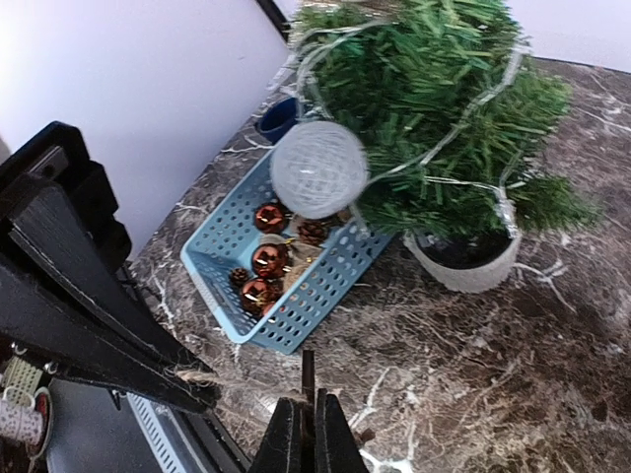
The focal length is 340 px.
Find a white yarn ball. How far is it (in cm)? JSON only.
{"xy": [318, 171], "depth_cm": 15.3}
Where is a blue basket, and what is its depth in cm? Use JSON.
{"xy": [222, 245], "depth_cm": 48.4}
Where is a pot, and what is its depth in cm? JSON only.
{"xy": [483, 276], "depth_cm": 26.0}
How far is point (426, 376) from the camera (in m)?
0.282
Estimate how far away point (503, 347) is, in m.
0.257
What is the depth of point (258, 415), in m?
0.346
